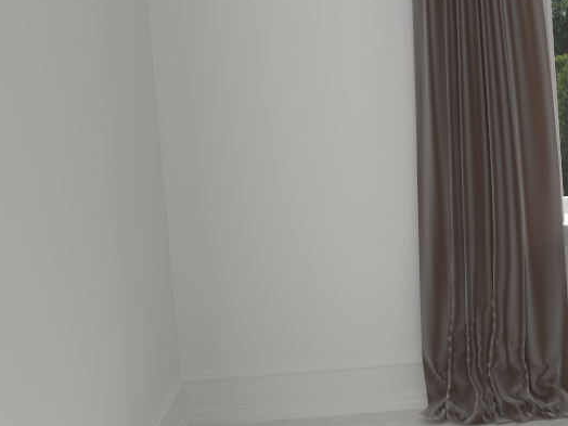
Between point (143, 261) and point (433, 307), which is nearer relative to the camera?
point (143, 261)

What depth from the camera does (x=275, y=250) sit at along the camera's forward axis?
3.73 metres

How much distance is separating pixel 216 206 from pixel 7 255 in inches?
71.2

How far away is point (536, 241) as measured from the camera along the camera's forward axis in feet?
11.5

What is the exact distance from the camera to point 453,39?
138 inches

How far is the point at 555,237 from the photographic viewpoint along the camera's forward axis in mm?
3533

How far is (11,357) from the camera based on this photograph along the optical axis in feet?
6.33

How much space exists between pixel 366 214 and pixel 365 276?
0.80 ft

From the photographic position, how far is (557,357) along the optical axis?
3570 mm

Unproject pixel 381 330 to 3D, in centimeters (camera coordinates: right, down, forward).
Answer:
(38, 45, 374)

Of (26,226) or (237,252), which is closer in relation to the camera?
(26,226)

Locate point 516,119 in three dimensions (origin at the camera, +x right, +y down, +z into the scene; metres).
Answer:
(0.86, -0.34, 3.50)

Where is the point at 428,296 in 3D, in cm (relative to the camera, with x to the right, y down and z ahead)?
(55, 32, 363)

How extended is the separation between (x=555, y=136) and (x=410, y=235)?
67 centimetres

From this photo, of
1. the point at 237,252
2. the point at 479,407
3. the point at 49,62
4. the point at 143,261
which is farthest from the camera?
the point at 237,252

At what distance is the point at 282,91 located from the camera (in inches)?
144

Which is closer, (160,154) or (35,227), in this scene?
(35,227)

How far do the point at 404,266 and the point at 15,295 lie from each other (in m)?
2.01

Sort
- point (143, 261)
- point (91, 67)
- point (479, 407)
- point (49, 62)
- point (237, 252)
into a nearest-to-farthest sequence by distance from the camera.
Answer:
point (49, 62), point (91, 67), point (143, 261), point (479, 407), point (237, 252)

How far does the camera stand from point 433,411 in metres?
3.61

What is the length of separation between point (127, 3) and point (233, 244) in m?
1.01

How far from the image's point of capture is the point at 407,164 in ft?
12.1

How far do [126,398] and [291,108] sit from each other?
4.37 feet
